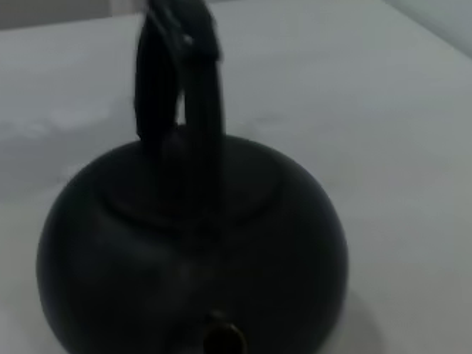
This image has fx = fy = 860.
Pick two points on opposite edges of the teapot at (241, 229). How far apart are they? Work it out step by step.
Physical span ≈ 11.4 cm
Edge pixels: (91, 162), (347, 277)
Apparent span = √((347 − 91)² + (277 − 162)²) = 281 px
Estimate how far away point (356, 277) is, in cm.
43.0
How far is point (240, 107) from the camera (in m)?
0.58
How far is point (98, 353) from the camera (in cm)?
33.0
